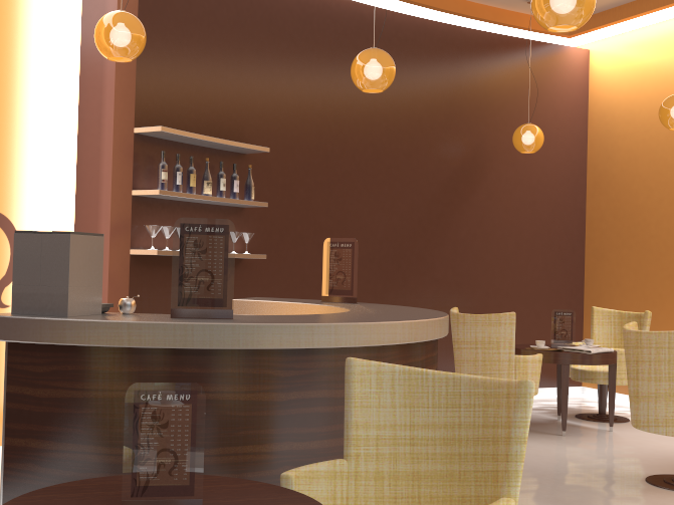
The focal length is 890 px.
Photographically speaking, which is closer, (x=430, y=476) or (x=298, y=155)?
(x=430, y=476)

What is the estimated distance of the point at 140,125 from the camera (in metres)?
6.33

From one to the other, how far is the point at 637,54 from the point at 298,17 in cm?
377

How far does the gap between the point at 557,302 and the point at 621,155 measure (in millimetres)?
1688

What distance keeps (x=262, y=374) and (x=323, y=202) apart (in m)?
4.61

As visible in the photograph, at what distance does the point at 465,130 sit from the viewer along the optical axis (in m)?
9.12

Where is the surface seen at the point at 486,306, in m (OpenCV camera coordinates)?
(1.53, 0.56, 9.27)

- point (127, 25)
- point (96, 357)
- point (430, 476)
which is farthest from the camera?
point (127, 25)

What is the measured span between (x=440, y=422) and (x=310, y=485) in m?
0.49

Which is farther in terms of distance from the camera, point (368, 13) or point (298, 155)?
point (368, 13)

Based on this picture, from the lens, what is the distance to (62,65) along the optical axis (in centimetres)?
668

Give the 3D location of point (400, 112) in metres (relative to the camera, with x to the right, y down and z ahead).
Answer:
(0.61, -1.35, 8.64)

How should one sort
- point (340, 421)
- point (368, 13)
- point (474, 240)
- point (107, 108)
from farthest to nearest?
1. point (474, 240)
2. point (368, 13)
3. point (107, 108)
4. point (340, 421)

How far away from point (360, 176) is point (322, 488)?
5.60m

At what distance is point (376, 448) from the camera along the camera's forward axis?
3054mm

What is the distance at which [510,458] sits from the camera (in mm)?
2632

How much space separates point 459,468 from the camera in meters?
2.95

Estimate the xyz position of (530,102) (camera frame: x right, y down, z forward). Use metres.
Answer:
(2.05, -1.59, 9.57)

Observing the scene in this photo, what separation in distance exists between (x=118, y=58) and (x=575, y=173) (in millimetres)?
6061

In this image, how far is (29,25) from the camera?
249 inches

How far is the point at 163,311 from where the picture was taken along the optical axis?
6.58 metres

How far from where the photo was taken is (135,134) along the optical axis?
6.29 metres

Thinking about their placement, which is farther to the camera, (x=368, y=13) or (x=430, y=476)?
(x=368, y=13)
